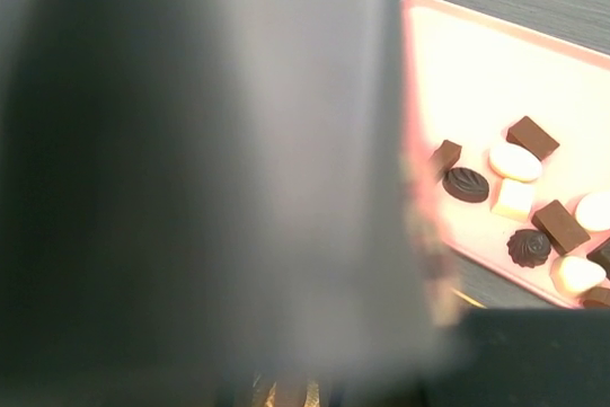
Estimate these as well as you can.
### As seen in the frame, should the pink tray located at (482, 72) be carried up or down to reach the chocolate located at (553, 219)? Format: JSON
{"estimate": "down"}

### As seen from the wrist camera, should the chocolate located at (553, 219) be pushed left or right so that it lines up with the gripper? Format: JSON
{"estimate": "left"}

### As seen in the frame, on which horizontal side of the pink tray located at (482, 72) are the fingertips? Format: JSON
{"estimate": "left"}

